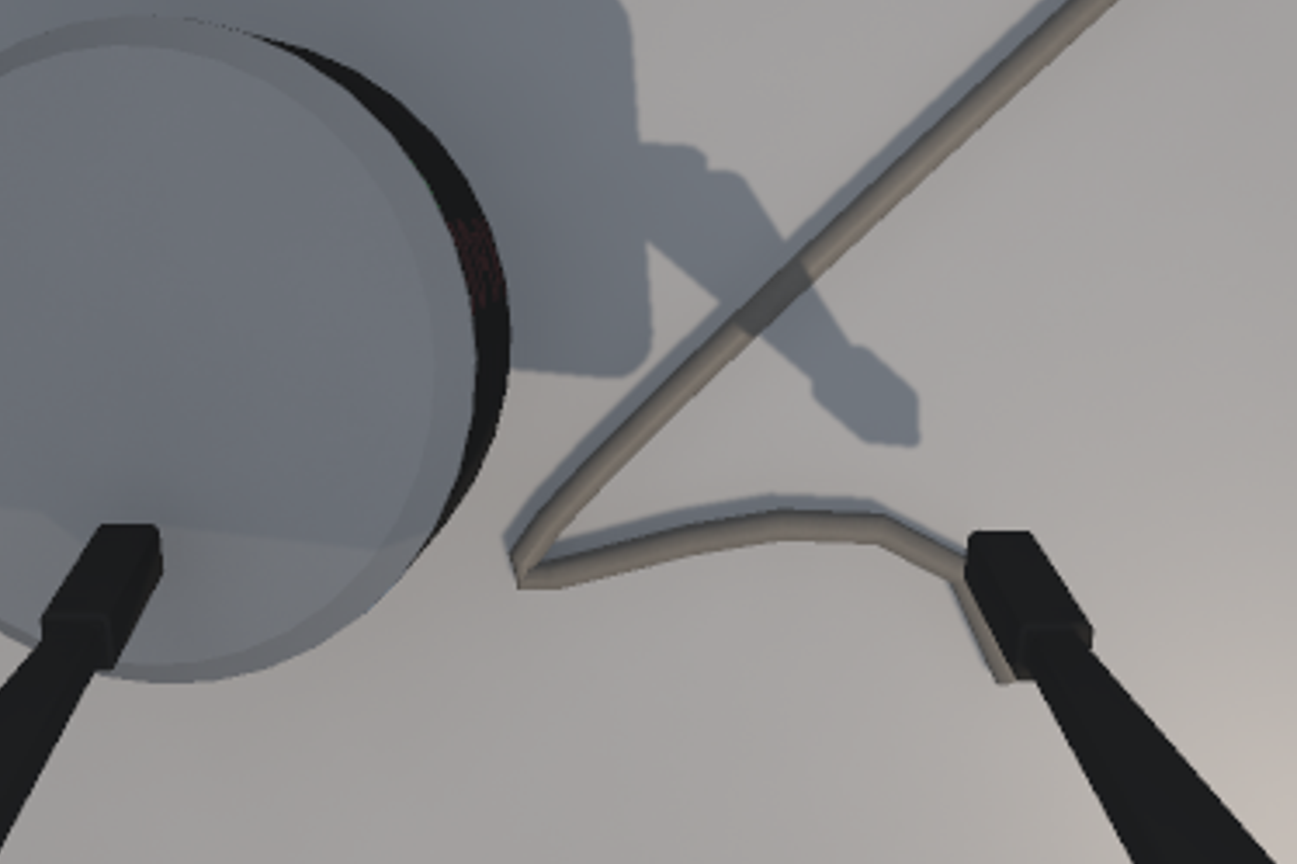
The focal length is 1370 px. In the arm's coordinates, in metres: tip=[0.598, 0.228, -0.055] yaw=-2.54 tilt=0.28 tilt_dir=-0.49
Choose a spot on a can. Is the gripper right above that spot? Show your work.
Can: at (175, 334)
Going straight down, the gripper lands at: (583, 501)
Offset right in the picture ≈ -0.047 m
Offset up in the picture ≈ 0.026 m
Picture right, in the arm's axes = (cos(yaw), sin(yaw)) = (cos(-2.54), sin(-2.54)) = (-0.824, -0.566)
Picture up, in the arm's axes = (-sin(yaw), cos(yaw)) = (0.566, -0.824)
Move = offset right × picture right + offset up × picture up = -0.047 × (-0.824, -0.566) + 0.026 × (0.566, -0.824) = (0.053, 0.005) m
Target = tip + move = (0.598, 0.228) + (0.053, 0.005) = (0.651, 0.233) m
Distance to move = √(0.053² + 0.005²) = 0.053 m
Lined up (within 0.02 m)? 0.053 ≥ 0.02, so no
